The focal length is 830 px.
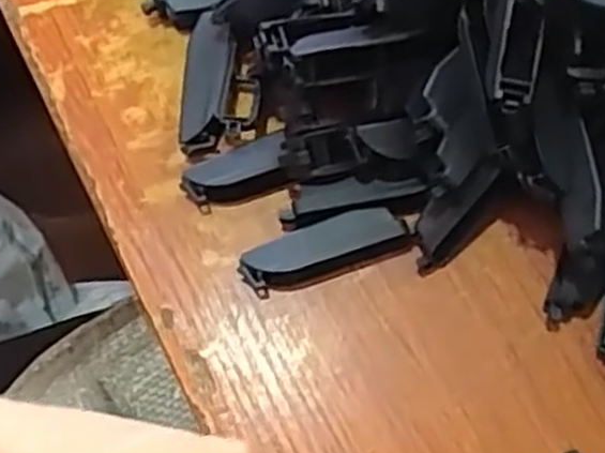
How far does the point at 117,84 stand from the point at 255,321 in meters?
0.131

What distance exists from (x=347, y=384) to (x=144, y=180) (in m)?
0.128

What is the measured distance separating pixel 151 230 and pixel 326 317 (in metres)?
0.086

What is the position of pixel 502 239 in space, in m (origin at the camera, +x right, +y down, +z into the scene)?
(0.089, 0.006, 0.364)

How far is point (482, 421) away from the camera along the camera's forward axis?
1.104 ft

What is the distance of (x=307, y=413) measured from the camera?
34.4 cm

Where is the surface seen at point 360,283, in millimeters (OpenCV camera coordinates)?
(25, 25, 359)

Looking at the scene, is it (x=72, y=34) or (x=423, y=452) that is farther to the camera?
(x=72, y=34)

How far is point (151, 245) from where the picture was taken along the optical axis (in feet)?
1.208

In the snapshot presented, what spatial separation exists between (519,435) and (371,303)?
83 millimetres

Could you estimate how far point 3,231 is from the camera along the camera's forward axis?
0.684 metres

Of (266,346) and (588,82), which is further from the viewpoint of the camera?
(266,346)

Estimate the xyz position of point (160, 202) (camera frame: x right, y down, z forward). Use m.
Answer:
(-0.062, -0.010, 0.374)

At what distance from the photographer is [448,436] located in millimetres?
336

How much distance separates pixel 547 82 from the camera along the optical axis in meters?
0.314

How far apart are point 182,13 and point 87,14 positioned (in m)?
0.050

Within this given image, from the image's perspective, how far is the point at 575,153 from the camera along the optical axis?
1.050ft

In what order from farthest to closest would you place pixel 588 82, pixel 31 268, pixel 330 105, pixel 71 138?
pixel 31 268 > pixel 71 138 > pixel 330 105 > pixel 588 82

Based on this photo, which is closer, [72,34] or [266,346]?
[266,346]

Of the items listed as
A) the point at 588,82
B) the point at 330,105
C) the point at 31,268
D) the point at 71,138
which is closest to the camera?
the point at 588,82

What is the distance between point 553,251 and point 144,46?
8.33 inches

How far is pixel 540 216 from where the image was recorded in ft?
1.204

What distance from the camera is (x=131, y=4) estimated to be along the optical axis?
0.410m
